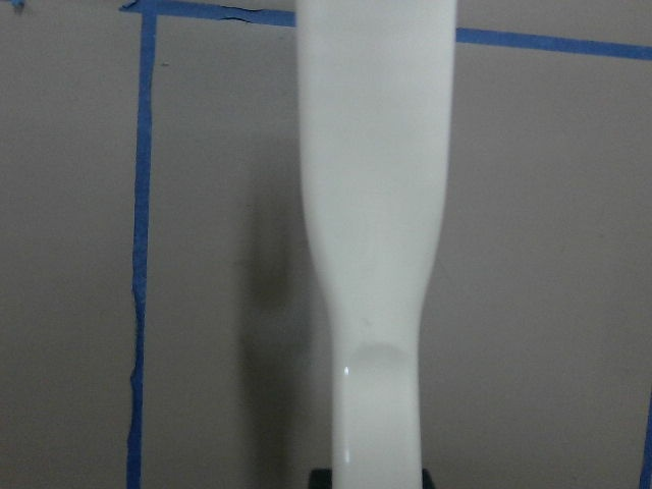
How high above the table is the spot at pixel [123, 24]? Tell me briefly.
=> Its height is 0.0 cm.
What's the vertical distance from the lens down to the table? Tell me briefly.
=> It's 33.9 cm up.
